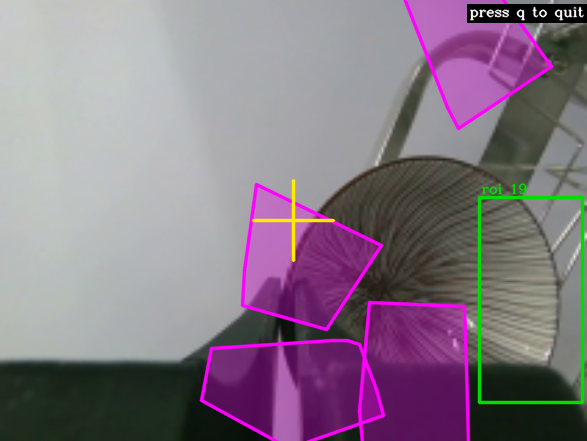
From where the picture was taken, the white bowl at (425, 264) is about 7 inches away.
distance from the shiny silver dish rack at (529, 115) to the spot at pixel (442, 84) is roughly 10 inches
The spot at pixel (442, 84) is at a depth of 17 inches.
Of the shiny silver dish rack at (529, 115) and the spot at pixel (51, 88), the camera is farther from the spot at pixel (51, 88).
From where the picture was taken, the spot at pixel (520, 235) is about 6 inches away.
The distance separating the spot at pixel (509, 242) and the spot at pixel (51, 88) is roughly 17 inches.
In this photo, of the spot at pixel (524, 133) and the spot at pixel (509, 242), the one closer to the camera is the spot at pixel (509, 242).
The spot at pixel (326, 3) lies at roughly 16 inches from the camera.
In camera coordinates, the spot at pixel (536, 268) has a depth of 6 inches.
